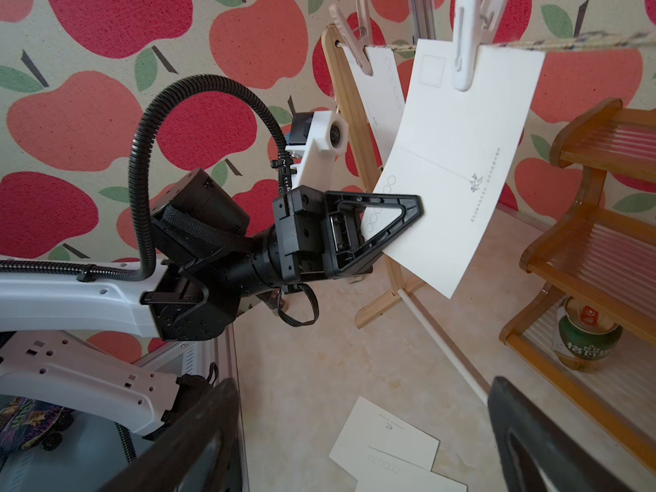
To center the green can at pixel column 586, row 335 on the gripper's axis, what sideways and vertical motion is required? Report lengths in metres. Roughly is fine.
right: 0.27 and down: 0.16
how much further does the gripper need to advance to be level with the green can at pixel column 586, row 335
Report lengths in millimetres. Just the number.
186
